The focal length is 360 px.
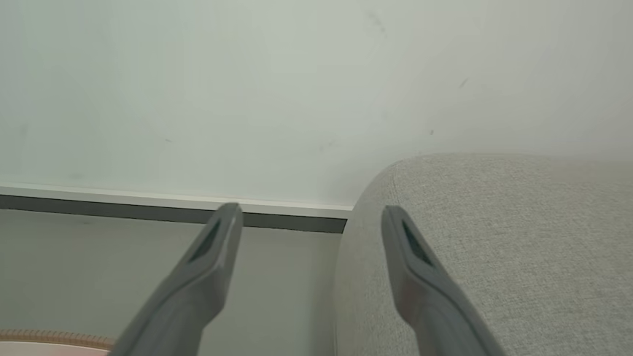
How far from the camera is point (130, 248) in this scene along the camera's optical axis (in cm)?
70.9

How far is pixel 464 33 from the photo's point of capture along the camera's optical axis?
1.843 feet

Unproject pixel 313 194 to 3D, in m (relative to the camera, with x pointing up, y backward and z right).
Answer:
(-0.034, -0.738, -0.008)

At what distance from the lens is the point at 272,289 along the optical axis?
652 mm

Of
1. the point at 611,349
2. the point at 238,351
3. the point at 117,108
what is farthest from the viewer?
the point at 117,108

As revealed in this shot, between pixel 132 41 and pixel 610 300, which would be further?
pixel 132 41

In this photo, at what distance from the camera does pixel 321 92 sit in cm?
62.0

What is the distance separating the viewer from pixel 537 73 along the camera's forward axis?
1.942ft

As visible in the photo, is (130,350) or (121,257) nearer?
(130,350)

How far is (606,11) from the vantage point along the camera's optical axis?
53.5 centimetres

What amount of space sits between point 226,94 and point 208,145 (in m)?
0.112

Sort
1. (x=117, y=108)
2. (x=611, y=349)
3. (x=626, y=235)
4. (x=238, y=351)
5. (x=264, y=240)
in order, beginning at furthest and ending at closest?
(x=264, y=240)
(x=117, y=108)
(x=238, y=351)
(x=626, y=235)
(x=611, y=349)

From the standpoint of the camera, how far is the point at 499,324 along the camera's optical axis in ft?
0.728

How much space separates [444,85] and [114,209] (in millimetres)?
708

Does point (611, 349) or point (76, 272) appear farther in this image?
point (76, 272)

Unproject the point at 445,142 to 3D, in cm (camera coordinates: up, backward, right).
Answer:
(6.6, -66.6, 24.0)

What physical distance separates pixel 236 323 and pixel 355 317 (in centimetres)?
32.8

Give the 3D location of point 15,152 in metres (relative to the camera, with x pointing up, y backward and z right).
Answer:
(0.052, -0.695, -0.600)

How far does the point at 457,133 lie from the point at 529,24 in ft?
0.663

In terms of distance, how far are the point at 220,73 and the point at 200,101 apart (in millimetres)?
66

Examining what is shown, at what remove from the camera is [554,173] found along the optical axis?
0.352 m

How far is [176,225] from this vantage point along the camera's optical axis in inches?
30.57

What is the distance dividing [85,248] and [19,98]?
0.990 ft
